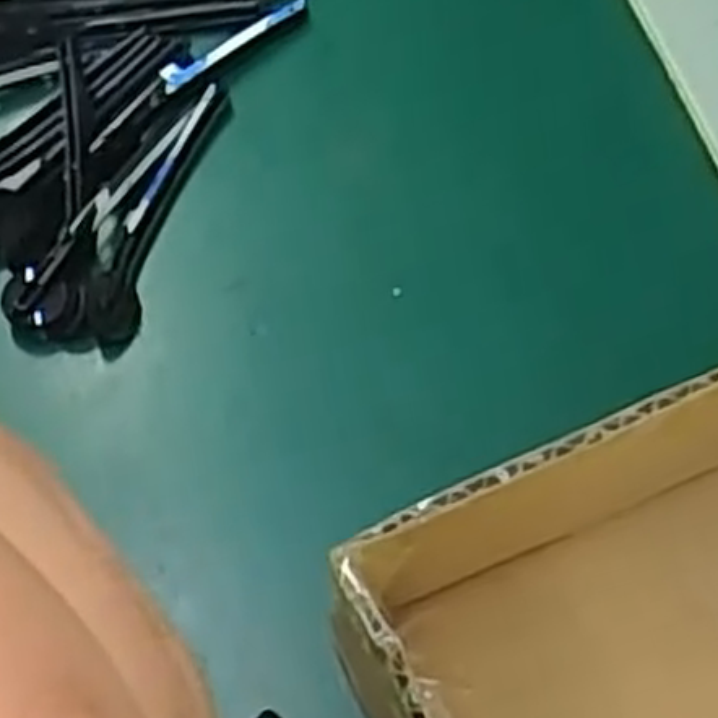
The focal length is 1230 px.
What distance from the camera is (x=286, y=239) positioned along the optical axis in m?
0.290

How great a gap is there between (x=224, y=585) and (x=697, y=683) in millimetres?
95

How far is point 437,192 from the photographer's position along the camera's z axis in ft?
0.979

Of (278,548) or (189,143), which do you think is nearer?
(278,548)

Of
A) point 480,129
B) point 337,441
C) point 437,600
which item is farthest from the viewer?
point 480,129

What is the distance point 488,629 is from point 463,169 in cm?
11.6

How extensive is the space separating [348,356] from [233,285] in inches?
1.25

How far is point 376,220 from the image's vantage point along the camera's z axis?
29.4cm

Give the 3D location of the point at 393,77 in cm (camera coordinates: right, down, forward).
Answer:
(0.9, -7.1, 31.2)

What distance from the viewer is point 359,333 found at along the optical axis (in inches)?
11.05

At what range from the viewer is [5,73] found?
29.9cm

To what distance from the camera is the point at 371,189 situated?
297 millimetres

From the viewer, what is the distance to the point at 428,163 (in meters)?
0.303

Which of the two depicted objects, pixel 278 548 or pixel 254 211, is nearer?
pixel 278 548

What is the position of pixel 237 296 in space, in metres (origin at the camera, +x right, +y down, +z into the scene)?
(-0.028, -0.014, 0.283)

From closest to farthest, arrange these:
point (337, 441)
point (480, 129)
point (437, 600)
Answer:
point (437, 600)
point (337, 441)
point (480, 129)

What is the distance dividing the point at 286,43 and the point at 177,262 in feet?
0.229

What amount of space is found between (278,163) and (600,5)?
97mm

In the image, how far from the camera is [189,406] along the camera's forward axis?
0.269 m

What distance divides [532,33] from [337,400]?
0.113m

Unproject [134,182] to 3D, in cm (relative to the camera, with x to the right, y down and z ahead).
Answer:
(-5.2, -4.1, 28.5)

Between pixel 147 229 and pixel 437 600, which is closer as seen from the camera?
pixel 437 600

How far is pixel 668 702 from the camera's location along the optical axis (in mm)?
237
